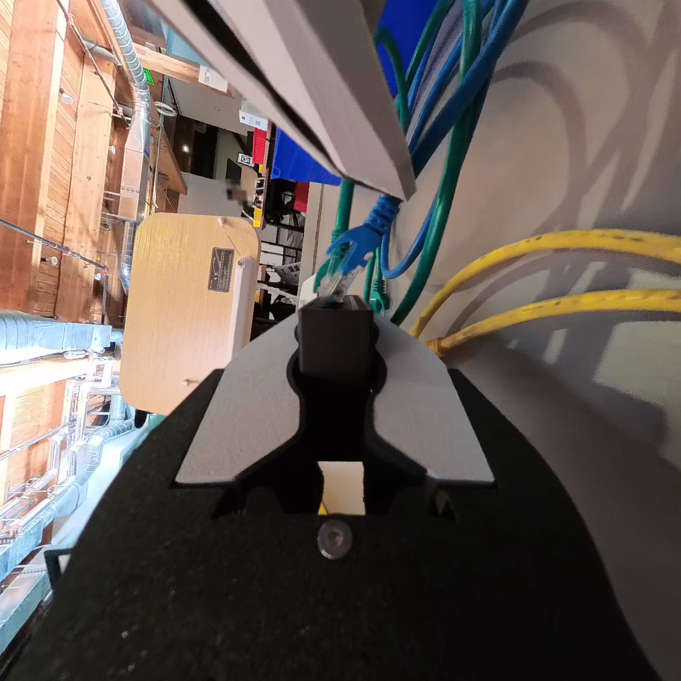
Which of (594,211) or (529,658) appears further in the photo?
(594,211)

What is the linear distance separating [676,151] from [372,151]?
0.092m

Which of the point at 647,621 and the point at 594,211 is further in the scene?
the point at 594,211

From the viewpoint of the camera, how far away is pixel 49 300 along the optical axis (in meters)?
4.077

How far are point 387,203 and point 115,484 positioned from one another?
10.7 centimetres

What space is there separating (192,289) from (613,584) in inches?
21.07

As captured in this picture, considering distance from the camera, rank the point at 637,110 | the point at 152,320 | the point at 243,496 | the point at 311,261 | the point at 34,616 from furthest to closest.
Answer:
the point at 34,616
the point at 311,261
the point at 152,320
the point at 637,110
the point at 243,496

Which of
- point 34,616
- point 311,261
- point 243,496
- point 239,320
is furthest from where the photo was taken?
point 34,616

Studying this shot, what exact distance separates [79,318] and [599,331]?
5857 millimetres

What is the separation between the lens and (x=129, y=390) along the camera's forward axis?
0.503 m

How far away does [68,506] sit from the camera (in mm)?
3960

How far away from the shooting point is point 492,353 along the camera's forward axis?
14.0cm

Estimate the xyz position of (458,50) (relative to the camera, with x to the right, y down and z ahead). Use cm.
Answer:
(7.3, -18.1, 17.8)

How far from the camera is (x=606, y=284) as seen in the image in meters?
0.098

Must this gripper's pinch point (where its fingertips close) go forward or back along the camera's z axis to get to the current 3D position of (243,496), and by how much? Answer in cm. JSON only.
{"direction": "back", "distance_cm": 8.0}

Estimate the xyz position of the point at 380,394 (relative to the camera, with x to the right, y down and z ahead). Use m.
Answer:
(0.012, 0.016, 0.084)

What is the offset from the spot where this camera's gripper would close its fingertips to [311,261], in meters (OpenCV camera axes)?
(-0.058, -0.153, 0.448)

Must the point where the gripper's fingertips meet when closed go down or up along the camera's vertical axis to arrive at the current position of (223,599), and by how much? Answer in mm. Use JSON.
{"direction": "down", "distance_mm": 48}

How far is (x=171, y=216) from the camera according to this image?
19.00 inches

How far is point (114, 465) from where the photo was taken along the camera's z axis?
441.9 cm

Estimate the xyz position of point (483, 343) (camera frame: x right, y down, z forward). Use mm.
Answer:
(73, 2, 146)

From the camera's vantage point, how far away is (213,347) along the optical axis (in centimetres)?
46.8

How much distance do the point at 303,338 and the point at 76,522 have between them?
21.035ft

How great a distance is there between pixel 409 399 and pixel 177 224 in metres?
0.540

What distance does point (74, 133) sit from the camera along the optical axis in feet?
13.868

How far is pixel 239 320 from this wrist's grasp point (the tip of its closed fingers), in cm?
33.6

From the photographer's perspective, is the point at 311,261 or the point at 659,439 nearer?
the point at 659,439
